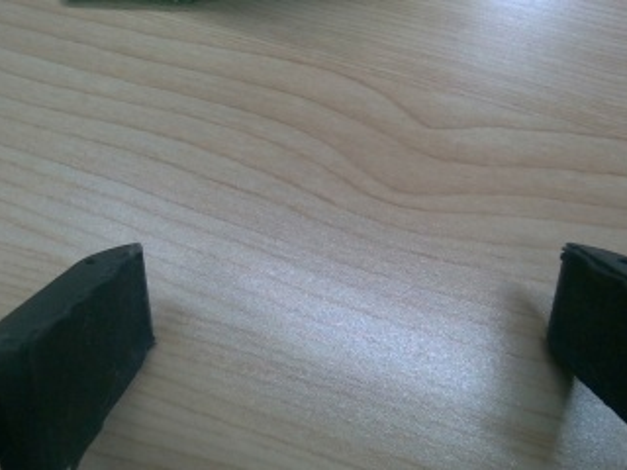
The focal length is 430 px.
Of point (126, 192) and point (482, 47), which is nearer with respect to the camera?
point (126, 192)

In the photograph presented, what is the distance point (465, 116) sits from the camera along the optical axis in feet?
0.417

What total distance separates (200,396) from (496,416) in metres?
0.063

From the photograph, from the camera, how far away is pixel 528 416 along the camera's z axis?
0.089 m

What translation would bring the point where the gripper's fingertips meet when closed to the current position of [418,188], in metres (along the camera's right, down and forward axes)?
(0.020, -0.019, 0.003)

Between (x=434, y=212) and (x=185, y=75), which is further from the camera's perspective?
(x=185, y=75)

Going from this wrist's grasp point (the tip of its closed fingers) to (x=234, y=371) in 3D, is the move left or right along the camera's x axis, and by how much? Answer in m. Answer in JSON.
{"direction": "left", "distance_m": 0.026}

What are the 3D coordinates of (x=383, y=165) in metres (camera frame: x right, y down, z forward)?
(0.019, -0.019, 0.119)

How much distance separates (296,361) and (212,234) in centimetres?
3.9

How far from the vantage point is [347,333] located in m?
0.097

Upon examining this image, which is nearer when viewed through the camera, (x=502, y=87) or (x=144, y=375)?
(x=144, y=375)

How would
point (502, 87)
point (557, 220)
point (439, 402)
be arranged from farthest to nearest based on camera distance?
1. point (502, 87)
2. point (557, 220)
3. point (439, 402)

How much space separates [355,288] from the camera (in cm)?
10.2

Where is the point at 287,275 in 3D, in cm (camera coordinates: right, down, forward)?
(-0.6, 1.0, 10.4)

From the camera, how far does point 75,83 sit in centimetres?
13.4

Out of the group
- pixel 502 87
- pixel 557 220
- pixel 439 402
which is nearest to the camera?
pixel 439 402

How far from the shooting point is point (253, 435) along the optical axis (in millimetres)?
87

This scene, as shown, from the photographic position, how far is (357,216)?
0.366 ft

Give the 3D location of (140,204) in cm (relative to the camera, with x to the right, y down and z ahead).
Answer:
(-4.6, -0.8, 11.3)

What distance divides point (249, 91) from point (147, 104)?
0.103 ft

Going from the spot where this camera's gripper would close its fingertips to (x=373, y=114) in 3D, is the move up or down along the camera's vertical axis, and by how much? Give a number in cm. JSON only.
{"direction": "up", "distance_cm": 4.2}

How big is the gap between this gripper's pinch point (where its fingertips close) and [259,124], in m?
0.048

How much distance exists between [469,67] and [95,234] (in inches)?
4.81

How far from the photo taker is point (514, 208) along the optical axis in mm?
112

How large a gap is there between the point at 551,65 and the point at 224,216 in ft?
0.376

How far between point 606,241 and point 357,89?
8.1 cm

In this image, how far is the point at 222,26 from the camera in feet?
0.479
